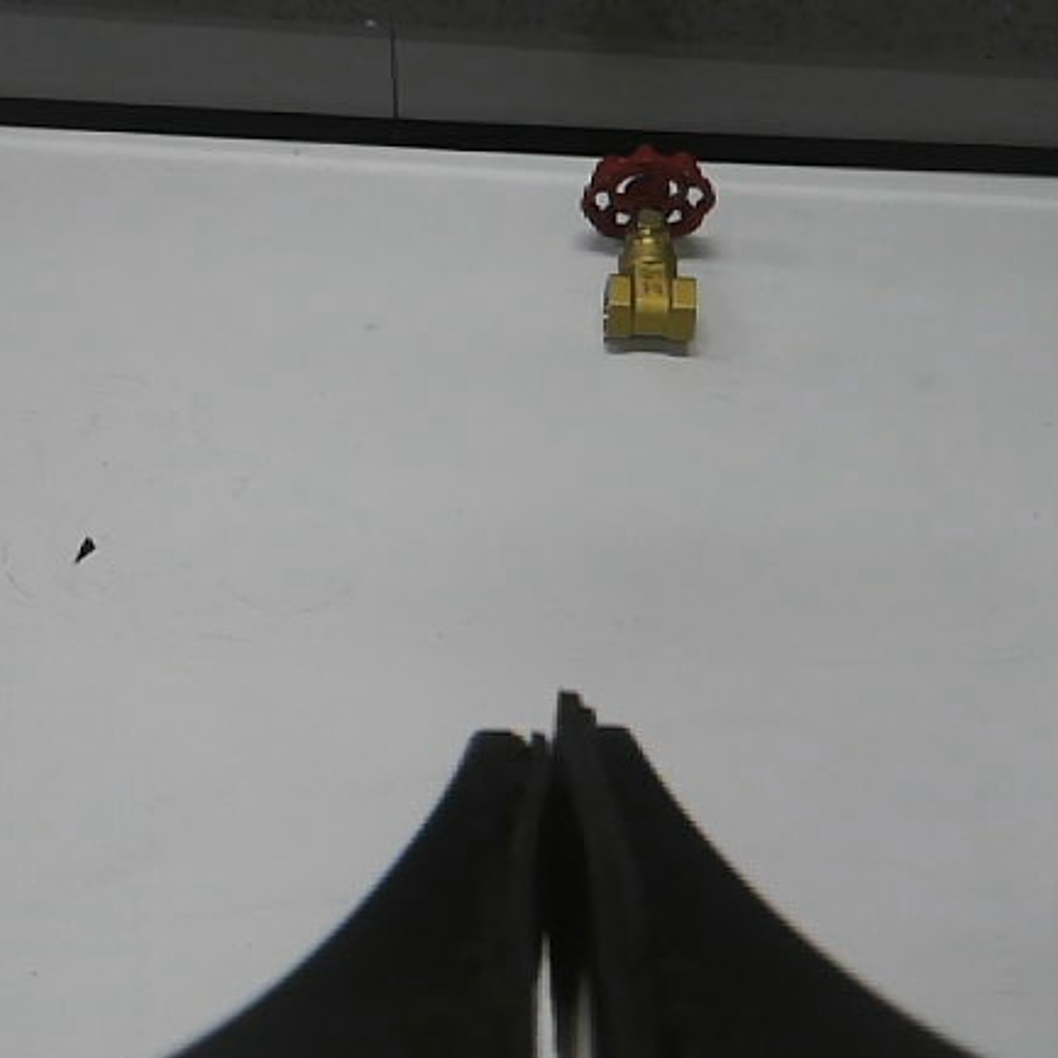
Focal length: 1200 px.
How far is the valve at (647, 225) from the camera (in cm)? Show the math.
Real size ≈ 7.3 cm
Edge pixels: (643, 334), (650, 146)
Apparent size = √((650 − 643)² + (334 − 146)²) = 188 px
Distance = focal length × real size / apparent size = 1200 × 7.3 / 188 = 46.6 cm
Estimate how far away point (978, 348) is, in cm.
46.9
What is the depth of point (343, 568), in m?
0.391
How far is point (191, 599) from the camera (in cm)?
38.1
